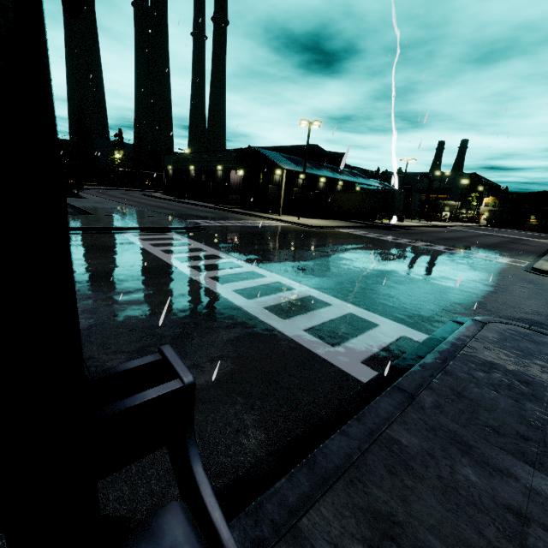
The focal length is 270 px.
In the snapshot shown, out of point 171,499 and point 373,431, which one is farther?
point 373,431

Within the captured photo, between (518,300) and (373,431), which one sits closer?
(373,431)

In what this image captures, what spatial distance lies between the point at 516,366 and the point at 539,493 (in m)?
2.88

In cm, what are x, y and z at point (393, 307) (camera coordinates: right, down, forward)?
(344, 97, 788)

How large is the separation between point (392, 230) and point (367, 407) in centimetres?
3201

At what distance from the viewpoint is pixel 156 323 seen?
5688 millimetres

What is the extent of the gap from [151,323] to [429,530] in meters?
5.22

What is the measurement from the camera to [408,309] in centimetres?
787

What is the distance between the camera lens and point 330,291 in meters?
8.73

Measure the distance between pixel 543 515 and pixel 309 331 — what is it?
3984 mm

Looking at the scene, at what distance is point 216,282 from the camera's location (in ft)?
28.0

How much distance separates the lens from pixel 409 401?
12.2 feet

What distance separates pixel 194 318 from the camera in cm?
604

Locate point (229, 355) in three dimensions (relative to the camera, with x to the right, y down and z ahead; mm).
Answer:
(-792, 1441, 4828)

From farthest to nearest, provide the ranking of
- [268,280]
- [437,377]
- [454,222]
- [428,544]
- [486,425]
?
1. [454,222]
2. [268,280]
3. [437,377]
4. [486,425]
5. [428,544]

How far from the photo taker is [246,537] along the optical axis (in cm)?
208

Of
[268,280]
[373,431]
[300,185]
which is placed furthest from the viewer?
[300,185]

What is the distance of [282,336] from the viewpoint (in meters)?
5.65

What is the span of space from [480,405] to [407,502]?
7.10 feet

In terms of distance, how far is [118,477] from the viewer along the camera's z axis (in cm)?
269

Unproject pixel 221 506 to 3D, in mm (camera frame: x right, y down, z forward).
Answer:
(-474, 2091, 2465)

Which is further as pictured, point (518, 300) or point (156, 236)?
point (156, 236)

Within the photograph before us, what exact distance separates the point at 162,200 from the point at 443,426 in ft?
154
